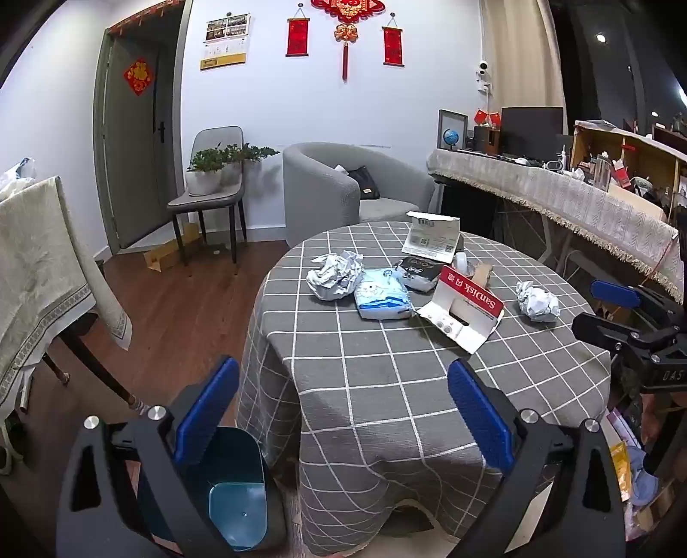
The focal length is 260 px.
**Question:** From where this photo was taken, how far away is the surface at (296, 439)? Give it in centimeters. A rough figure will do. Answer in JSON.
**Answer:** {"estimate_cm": 34}

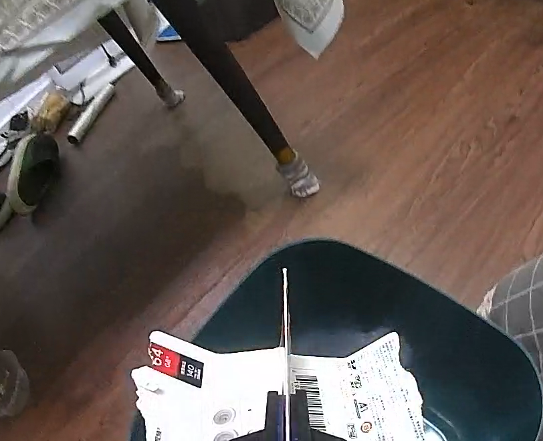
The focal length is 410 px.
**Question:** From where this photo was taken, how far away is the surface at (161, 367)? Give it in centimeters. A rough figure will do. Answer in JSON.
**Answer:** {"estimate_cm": 14}

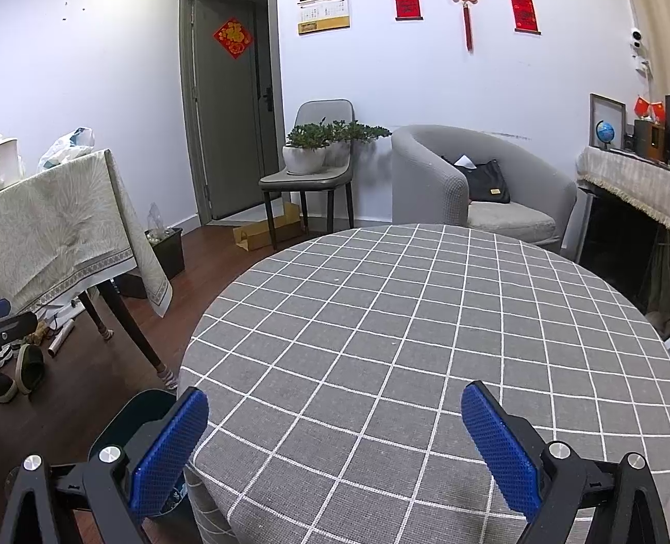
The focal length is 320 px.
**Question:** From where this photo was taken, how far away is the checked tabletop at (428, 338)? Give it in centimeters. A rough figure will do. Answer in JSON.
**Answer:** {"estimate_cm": 25}

